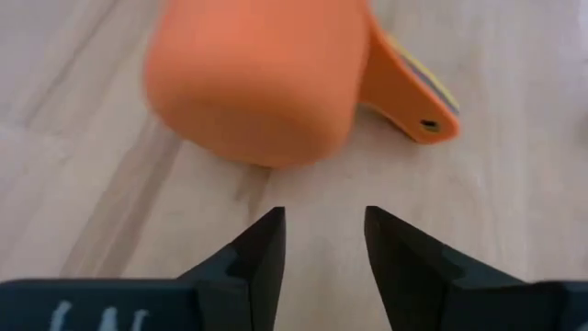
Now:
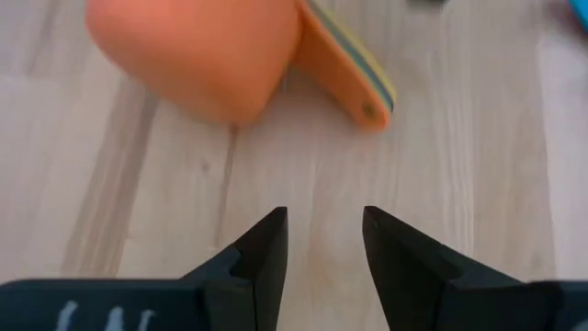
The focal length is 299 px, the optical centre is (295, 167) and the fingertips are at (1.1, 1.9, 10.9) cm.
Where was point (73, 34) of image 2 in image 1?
[89, 86]
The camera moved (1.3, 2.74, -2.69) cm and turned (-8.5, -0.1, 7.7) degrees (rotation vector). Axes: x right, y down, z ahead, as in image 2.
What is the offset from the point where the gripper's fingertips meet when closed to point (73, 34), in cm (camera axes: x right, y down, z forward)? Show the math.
Match in image 1: (89, 86)
Lens distortion: small
With the camera's turn undone = (89, 86) rotated by (8.5, 0.1, -7.7) degrees = (68, 67)
Parallax in y = 67 - 34 = 33 px
Pixels from centre = 67 - 167 = -100 px
Depth = (focal length · move down - pixels from centre · move ahead) / parallax = (299 · 2.74 - (-100) · (-2.69)) / 33 = (819.26 - 269) / 33 = 550.26 / 33 = 16.7 cm
Right of the camera ≈ -12.6 cm
Down from the camera ≈ -7.5 cm
From the fingertips = (right, down, depth) - fingertips = (-12.6, -7.5, 16.7) - (1.1, 1.9, 10.9) = (-13.7, -9.4, 5.8) cm
If I closed now, would that point be between the fingertips? no
